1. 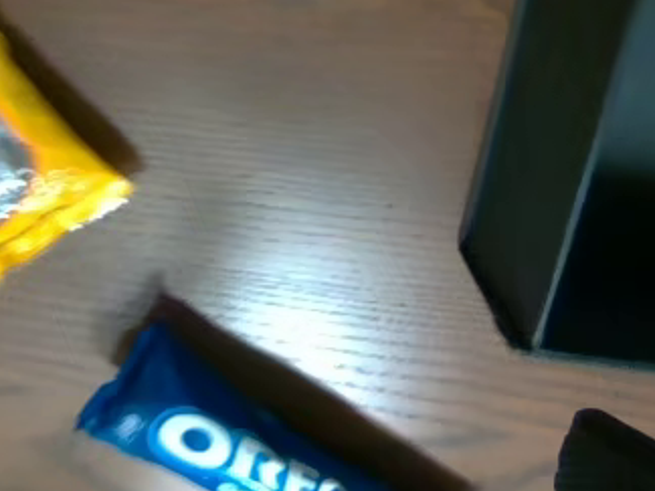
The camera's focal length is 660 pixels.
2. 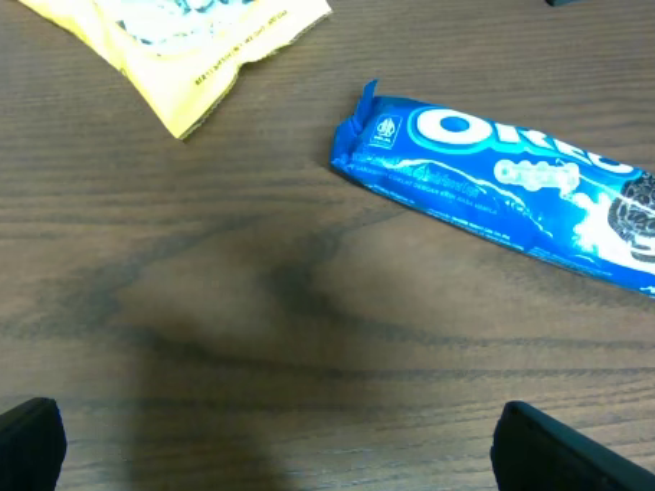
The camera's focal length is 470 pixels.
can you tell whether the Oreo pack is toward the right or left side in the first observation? left
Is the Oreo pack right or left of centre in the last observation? right
